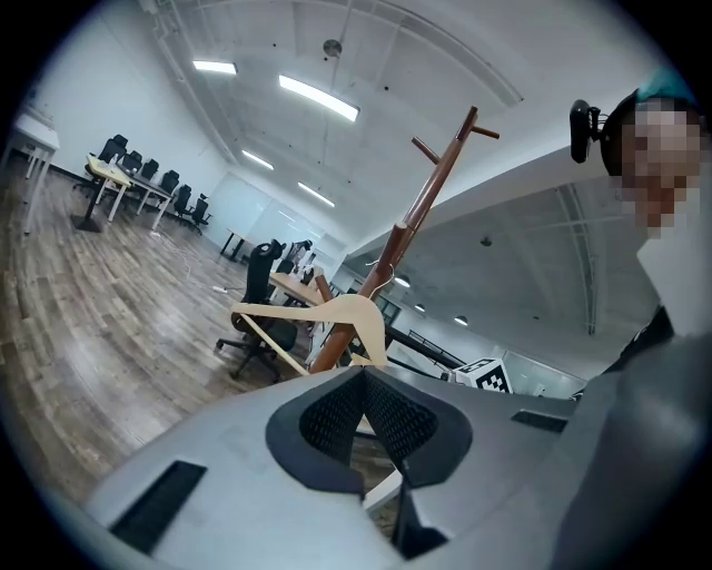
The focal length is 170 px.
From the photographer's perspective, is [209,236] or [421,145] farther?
[209,236]

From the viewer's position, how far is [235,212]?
4.516 metres

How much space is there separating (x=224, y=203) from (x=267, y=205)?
1502mm

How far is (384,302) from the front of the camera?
6.933m

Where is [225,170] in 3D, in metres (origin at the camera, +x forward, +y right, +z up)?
(4.253, -4.579, 3.925)

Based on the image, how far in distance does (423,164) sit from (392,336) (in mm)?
2836

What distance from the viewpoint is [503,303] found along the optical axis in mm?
3696

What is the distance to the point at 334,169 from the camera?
394.7 cm

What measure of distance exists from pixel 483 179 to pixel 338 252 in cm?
506.9

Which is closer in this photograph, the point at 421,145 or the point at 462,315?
the point at 421,145

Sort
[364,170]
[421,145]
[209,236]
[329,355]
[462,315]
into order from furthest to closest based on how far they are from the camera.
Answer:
1. [462,315]
2. [209,236]
3. [364,170]
4. [421,145]
5. [329,355]

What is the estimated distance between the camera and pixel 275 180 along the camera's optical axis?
498.4 centimetres

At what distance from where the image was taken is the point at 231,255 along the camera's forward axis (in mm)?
4237

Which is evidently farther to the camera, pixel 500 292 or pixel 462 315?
pixel 462 315

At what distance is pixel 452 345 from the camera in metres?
6.093

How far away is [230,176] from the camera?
4.385m

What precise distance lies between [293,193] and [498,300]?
7.185 m

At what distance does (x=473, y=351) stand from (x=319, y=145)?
27.928ft

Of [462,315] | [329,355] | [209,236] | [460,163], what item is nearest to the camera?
[329,355]

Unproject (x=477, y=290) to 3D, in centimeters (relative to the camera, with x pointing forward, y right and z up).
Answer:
(411.9, 336.5, -16.8)

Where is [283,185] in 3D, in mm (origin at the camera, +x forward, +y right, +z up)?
(5084, -2594, 3446)

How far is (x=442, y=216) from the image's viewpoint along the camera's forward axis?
145.9 cm

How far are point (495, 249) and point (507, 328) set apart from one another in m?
3.759
